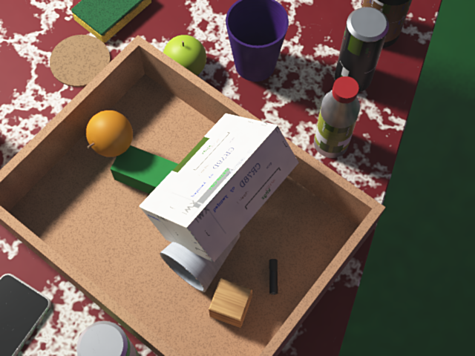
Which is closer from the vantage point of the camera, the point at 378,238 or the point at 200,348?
the point at 200,348

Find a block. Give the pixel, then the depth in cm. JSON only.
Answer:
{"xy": [230, 302], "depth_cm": 85.6}

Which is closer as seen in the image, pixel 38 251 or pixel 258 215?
pixel 38 251

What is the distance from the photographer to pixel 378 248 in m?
1.850

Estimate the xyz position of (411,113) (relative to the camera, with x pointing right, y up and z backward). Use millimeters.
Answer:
(485, 181, -2008)

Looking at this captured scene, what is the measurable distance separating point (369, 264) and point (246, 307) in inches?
40.64

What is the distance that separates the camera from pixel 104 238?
931 mm

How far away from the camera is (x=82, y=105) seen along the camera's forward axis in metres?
0.939

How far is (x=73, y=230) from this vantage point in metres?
0.935

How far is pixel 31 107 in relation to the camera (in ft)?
3.318

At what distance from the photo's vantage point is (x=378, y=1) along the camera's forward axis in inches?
37.98

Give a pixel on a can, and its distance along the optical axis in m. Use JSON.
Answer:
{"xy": [362, 45], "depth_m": 0.911}

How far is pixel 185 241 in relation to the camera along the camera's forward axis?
83.0 centimetres

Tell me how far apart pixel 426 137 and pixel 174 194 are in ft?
4.239

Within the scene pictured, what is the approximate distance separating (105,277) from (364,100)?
431 millimetres

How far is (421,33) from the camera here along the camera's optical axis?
106.2cm

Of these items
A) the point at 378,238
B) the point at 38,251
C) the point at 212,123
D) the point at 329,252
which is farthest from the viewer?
the point at 378,238

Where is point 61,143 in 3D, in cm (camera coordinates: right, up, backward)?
(-23.2, 4.6, -95.3)

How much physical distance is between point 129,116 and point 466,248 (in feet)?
3.789
